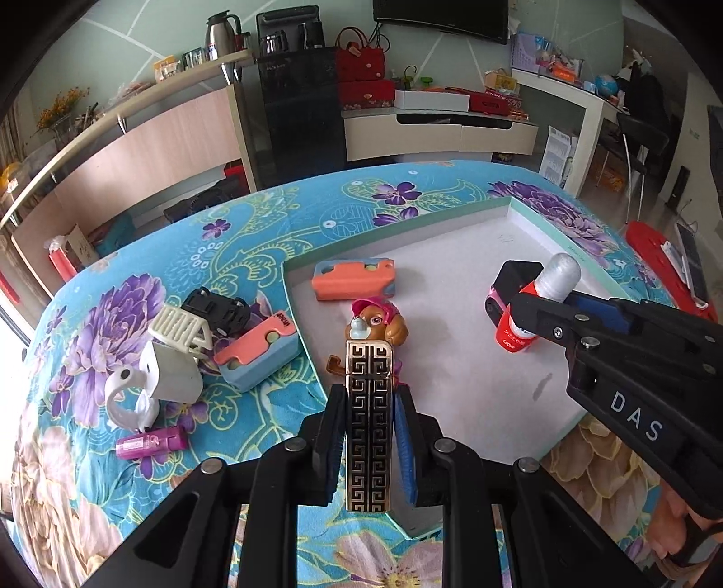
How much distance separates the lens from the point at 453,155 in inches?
53.16

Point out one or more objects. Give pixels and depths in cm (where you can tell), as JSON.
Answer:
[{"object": "black toy car", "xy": [217, 308], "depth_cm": 21.9}, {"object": "floral tablecloth", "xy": [135, 474]}, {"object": "white toy chair", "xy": [180, 326], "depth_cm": 18.0}, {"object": "purple tube", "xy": [151, 443], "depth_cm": 14.9}, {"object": "gold patterned lighter", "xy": [368, 425], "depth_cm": 10.8}, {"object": "white holder", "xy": [156, 385], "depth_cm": 14.4}]

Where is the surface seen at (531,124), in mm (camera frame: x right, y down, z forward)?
(1070, -1266, 1239)

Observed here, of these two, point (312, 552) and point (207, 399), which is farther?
point (207, 399)

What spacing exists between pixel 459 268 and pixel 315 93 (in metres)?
1.111

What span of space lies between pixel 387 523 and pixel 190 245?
0.369 m

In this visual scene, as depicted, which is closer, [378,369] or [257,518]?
[257,518]

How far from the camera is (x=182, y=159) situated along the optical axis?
38.25 inches

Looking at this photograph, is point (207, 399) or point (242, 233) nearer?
point (207, 399)

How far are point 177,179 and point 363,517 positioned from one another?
155.7 centimetres

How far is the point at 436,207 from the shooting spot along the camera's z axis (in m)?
0.326

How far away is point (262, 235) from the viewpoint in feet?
0.988

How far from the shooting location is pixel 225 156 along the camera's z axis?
1.069m

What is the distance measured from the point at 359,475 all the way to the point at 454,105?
5.420 ft

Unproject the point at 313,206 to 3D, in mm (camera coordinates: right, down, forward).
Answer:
(-69, -145, 332)

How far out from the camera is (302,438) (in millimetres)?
80

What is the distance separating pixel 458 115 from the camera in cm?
113.3

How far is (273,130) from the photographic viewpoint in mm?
936
